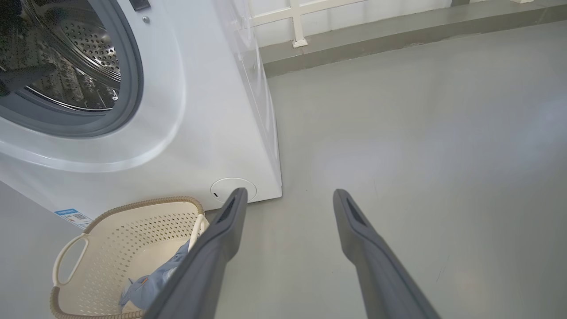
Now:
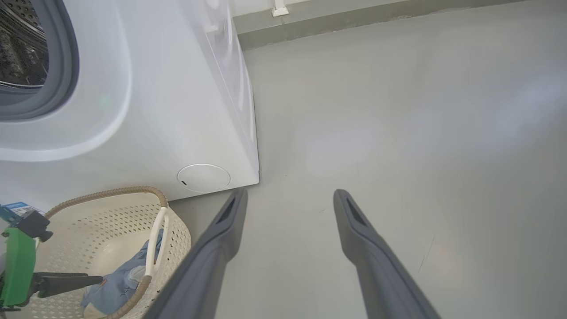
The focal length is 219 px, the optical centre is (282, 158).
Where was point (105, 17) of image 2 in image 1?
[170, 58]
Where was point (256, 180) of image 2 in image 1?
[279, 194]
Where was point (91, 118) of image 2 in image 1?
[146, 136]
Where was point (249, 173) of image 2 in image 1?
[274, 187]
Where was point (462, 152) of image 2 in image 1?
[476, 170]
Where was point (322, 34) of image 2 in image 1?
[339, 62]
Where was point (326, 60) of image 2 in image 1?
[342, 86]
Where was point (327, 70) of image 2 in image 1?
[343, 95]
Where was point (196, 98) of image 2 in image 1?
[234, 121]
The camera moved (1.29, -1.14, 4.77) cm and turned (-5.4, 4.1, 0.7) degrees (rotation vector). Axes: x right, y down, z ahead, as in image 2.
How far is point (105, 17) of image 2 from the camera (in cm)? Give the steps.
Match in image 1: (170, 58)
Lens distortion: too large to triangulate
Estimated depth ≈ 22.4 cm
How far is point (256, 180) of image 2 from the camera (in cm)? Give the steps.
Match in image 1: (279, 194)
Lens distortion: small
Corrected for the turn = (279, 194) rotated by (5.4, -4.1, -0.7) degrees = (264, 173)
Shift in x = 264 - 256 = 8 px, too small to triangulate
Estimated depth ≈ 47.4 cm
